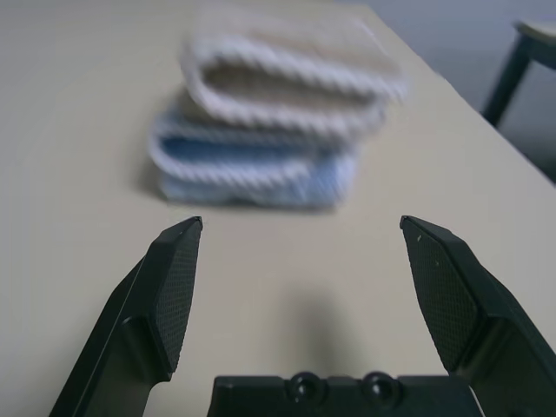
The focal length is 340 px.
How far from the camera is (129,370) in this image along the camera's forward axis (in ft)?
0.257

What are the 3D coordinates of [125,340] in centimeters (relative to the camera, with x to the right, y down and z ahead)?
(-3.3, 3.0, 7.7)

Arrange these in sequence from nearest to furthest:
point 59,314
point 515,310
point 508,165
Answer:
1. point 515,310
2. point 59,314
3. point 508,165

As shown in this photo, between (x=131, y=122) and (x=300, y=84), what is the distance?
17.8cm

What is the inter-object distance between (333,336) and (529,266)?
13.1 centimetres

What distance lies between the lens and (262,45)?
0.152 metres

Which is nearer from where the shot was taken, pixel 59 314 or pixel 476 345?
pixel 476 345

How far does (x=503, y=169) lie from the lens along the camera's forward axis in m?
0.271

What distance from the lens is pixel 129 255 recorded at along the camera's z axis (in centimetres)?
18.0

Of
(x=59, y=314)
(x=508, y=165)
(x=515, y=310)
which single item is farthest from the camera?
(x=508, y=165)

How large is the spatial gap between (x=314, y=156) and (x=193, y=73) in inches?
3.17

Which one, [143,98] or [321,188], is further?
[143,98]

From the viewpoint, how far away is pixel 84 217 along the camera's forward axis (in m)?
0.199

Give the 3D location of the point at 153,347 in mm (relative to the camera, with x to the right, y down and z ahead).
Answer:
(-29, 34, 83)

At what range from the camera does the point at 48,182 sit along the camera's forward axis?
220 millimetres

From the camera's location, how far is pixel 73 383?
0.065 meters

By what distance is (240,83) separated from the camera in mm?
160

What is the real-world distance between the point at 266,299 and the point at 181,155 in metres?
0.092

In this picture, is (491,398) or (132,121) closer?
(491,398)

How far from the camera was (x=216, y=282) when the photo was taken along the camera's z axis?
0.171m

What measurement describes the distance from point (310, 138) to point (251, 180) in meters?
0.039

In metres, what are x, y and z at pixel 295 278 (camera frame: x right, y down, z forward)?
(0.012, 0.036, 0.177)

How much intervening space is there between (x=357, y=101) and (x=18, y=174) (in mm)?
219
